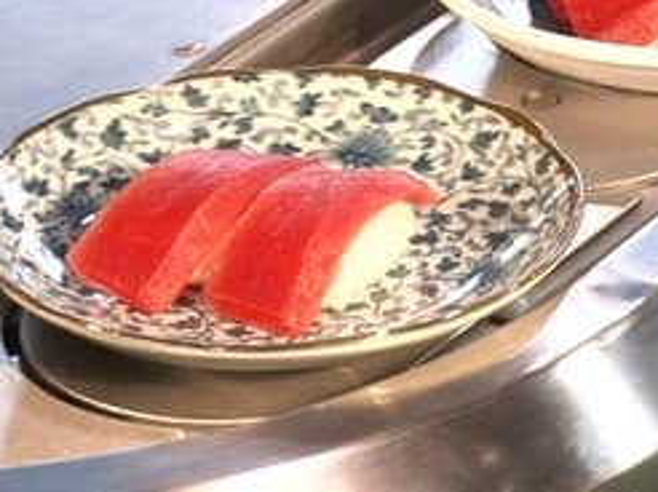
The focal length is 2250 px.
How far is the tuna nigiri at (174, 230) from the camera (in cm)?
78.4
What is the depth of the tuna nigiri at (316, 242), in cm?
77.4
